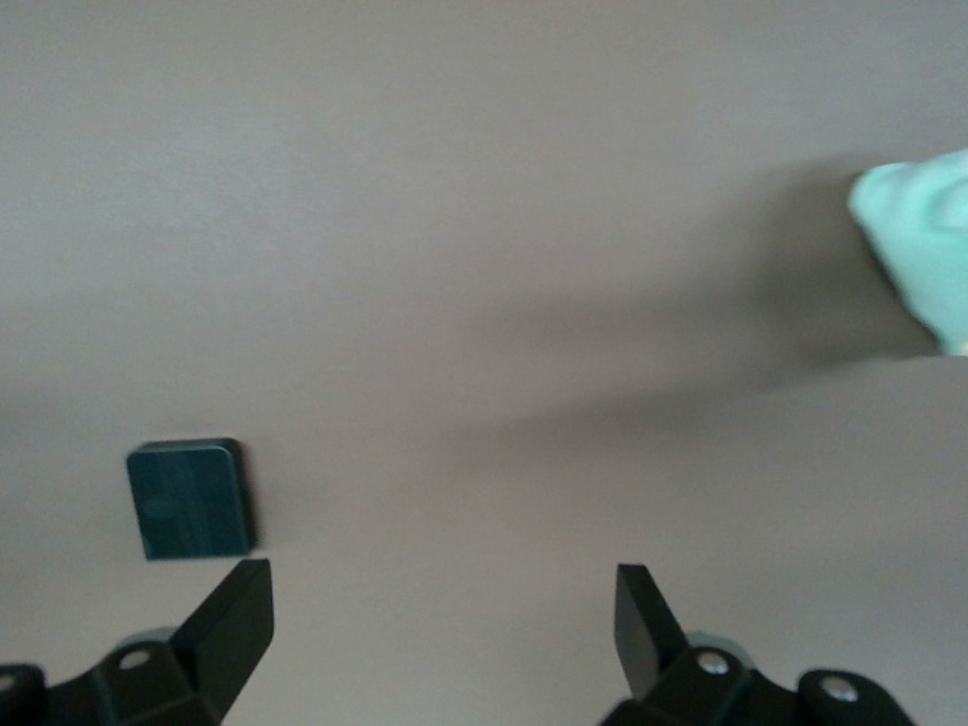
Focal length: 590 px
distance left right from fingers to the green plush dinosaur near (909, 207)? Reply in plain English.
Seen from the wrist camera, the green plush dinosaur near (909, 207) is offset from the fingertips by 0.239 meters to the right.
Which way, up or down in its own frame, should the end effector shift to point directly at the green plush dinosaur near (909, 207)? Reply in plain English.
In the gripper frame, the vertical direction toward the green plush dinosaur near (909, 207) is up.
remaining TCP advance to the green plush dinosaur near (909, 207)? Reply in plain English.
Moving straight along its axis, the tool tip reaches the level of the green plush dinosaur near (909, 207) after 0.161 meters.
